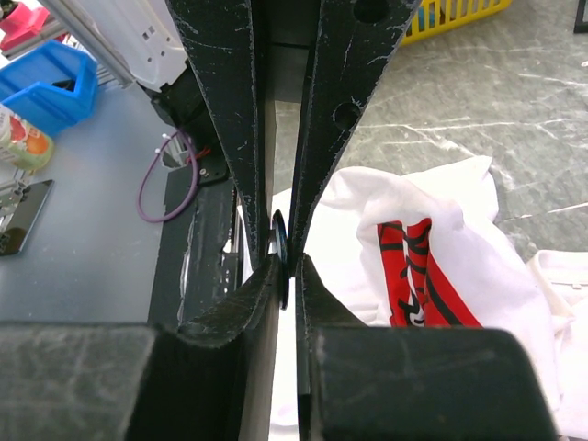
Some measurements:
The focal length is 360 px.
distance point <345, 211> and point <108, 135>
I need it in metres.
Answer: Approximately 0.557 m.
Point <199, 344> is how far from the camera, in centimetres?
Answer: 4.3 cm, roughly.
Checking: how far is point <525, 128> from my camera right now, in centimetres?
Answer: Looks like 41.0 cm.
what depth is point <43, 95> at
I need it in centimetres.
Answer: 72.5 cm from the camera.
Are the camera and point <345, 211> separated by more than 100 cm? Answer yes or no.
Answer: no
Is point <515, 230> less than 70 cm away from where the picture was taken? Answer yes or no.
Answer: yes
